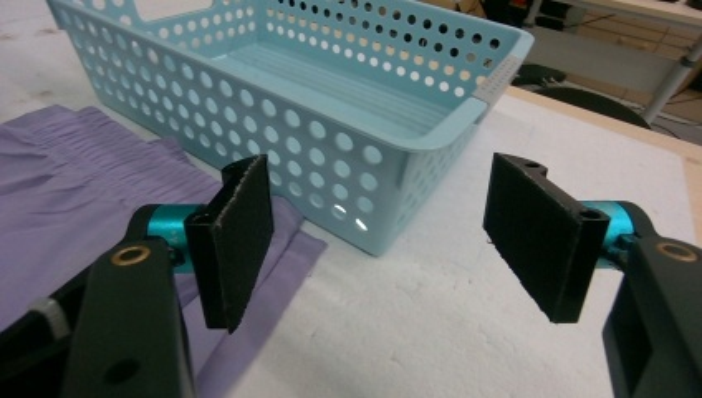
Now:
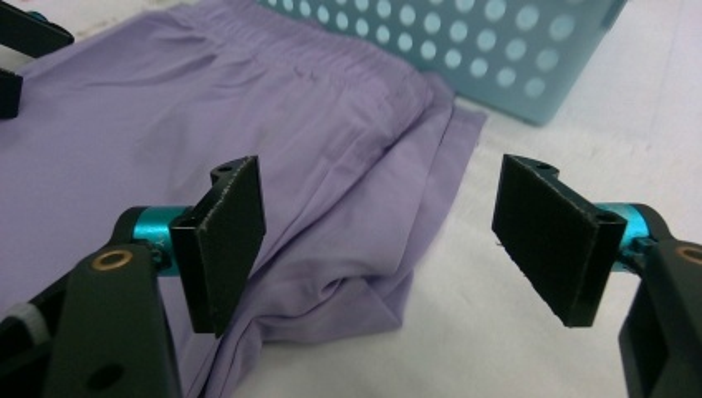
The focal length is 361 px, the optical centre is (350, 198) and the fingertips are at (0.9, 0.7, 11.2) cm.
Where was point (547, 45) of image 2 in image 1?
[362, 193]
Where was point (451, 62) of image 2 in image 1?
[294, 191]
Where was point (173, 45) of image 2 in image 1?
[8, 159]
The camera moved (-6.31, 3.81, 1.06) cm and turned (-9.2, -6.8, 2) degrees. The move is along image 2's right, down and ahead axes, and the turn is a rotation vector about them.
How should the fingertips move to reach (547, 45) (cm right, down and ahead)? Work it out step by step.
Same point in image 1: (362, 193)
Lens distortion: small
Corrected for the turn = (362, 193) rotated by (9.2, 6.8, -2) degrees = (405, 133)
Parallax in x = 405 - 547 = -142 px
Pixels from centre = 405 - 350 = 55 px
Depth = (focal length * move right - pixels from centre * move ahead) / parallax = (361 * (-6.31) - 55 * 1.06) / (-142) = (-2277.91 - 58.3) / (-142) = -2336.21 / (-142) = 16.5 cm
Right of the camera = (x - centre x) * depth / focal length = (547 - 350) * 16.5 / 361 = 9.0 cm
Down from the camera = (y - centre y) * depth / focal length = (45 - 198) * 16.5 / 361 = -7.0 cm
From the fingertips = (right, down, depth) - fingertips = (9.0, -7.0, 16.5) - (0.9, 0.7, 11.2) = (8.1, -7.7, 5.3) cm
Between the fingers? no
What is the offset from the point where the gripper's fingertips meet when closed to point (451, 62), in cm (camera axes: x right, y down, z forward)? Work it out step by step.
Same point in image 1: (294, 191)
Lens distortion: small
Corrected for the turn = (294, 191) rotated by (9.2, 6.8, -2) degrees = (336, 134)
Parallax in x = 336 - 451 = -115 px
Pixels from centre = 336 - 350 = -14 px
Depth = (focal length * move right - pixels from centre * move ahead) / parallax = (361 * (-6.31) - (-14) * 1.06) / (-115) = (-2277.91 - (-14.84)) / (-115) = -2263.07 / (-115) = 19.7 cm
Right of the camera = (x - centre x) * depth / focal length = (451 - 350) * 19.7 / 361 = 5.5 cm
Down from the camera = (y - centre y) * depth / focal length = (62 - 198) * 19.7 / 361 = -7.4 cm
From the fingertips = (right, down, depth) - fingertips = (5.5, -7.4, 19.7) - (0.9, 0.7, 11.2) = (4.6, -8.1, 8.5) cm
Between the fingers? no
